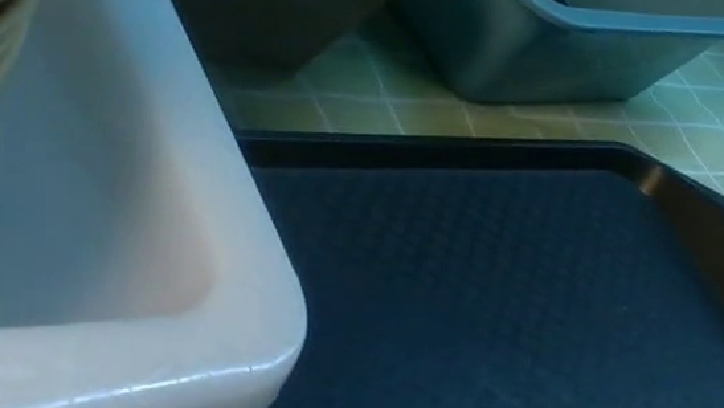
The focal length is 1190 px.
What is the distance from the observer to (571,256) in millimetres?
600

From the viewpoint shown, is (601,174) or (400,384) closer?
(400,384)

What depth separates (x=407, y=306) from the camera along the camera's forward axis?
0.51 m

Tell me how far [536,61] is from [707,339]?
169 mm

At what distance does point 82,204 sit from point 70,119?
0.94 inches

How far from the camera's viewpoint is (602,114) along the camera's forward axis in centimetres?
73.3

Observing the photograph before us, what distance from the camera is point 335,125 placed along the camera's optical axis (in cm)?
58.5

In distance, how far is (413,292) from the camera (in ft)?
1.71

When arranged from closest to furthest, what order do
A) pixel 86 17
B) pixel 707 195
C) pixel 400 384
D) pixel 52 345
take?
1. pixel 52 345
2. pixel 86 17
3. pixel 400 384
4. pixel 707 195

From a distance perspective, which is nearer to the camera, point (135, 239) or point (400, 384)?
point (135, 239)

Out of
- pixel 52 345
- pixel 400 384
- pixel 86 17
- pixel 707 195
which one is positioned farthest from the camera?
pixel 707 195

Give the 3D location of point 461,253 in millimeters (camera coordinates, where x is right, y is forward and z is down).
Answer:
(47, 559, 23)

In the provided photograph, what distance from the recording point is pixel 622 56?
0.66m

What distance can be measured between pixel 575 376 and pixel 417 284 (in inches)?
3.26

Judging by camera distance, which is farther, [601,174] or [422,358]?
[601,174]

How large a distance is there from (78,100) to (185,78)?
0.03m

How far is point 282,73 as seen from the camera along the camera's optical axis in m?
0.59

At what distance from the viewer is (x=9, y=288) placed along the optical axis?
332mm

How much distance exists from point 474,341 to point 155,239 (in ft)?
0.86

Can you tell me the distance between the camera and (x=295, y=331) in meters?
0.27

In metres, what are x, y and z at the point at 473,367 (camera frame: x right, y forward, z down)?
(0.047, 0.508, 0.069)

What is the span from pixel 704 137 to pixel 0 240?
547mm

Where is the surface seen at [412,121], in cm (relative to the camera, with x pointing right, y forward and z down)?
(2.6, 62.3, -4.3)
